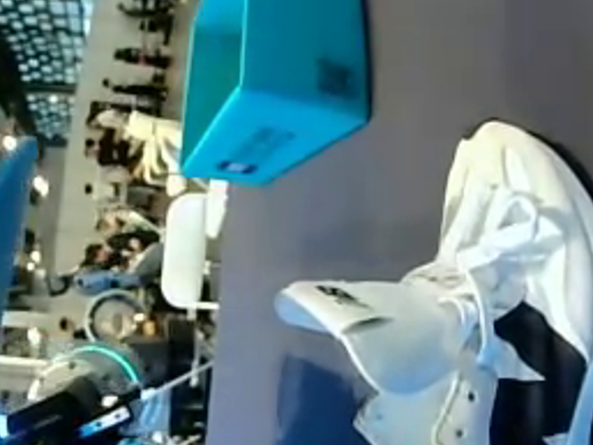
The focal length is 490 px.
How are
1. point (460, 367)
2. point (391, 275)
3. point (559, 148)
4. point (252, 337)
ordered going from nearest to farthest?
1. point (460, 367)
2. point (559, 148)
3. point (391, 275)
4. point (252, 337)

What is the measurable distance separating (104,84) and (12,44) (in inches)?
73.73

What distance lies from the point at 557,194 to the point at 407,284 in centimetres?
9.6

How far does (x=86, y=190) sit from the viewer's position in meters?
6.386

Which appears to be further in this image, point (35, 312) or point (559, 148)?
point (35, 312)

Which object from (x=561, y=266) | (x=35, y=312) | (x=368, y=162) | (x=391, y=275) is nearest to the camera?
(x=561, y=266)

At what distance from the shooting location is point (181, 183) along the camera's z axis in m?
2.889

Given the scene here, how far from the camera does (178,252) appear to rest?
5.768ft

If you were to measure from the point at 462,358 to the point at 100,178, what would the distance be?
22.500 feet

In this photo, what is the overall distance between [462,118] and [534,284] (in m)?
0.184

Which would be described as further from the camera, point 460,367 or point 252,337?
point 252,337

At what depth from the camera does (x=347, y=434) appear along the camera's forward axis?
45.7 centimetres

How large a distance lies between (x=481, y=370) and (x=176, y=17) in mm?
7175

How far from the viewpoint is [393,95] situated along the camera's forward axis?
466 millimetres

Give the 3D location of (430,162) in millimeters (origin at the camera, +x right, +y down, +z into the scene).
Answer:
(115, -53, 403)

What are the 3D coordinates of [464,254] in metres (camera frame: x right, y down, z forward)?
(0.079, 0.013, 0.216)

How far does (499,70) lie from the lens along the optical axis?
329 mm

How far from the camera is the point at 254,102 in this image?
482 mm

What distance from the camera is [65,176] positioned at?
6410 mm

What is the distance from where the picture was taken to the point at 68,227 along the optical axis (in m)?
6.221

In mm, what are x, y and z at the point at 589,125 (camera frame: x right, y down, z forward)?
(179, -64, 252)

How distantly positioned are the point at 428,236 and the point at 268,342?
381mm

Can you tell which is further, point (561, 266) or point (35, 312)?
point (35, 312)
